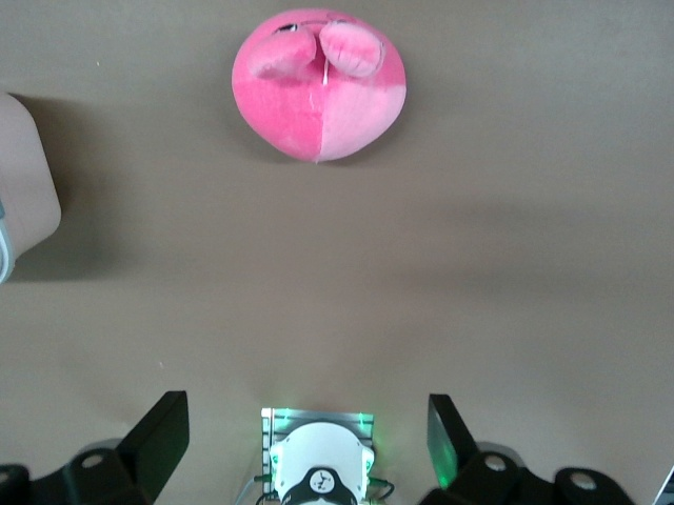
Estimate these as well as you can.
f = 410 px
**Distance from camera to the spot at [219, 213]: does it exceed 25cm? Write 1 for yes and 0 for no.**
1

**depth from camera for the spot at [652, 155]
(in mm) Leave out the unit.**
539

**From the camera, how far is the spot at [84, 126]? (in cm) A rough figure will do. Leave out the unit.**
53

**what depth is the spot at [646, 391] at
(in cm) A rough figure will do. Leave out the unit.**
69

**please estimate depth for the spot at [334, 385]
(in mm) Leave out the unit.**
687

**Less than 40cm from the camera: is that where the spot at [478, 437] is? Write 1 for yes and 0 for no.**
0

